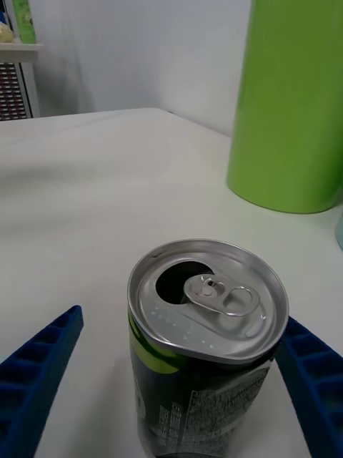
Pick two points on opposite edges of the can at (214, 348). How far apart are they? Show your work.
Actual size ≈ 4.6 cm
Opposite edges: (130, 348), (274, 348)
Size in the image = 274 - 130 = 144 px
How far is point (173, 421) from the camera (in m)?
0.10
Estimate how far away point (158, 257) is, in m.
0.10
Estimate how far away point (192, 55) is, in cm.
62.0
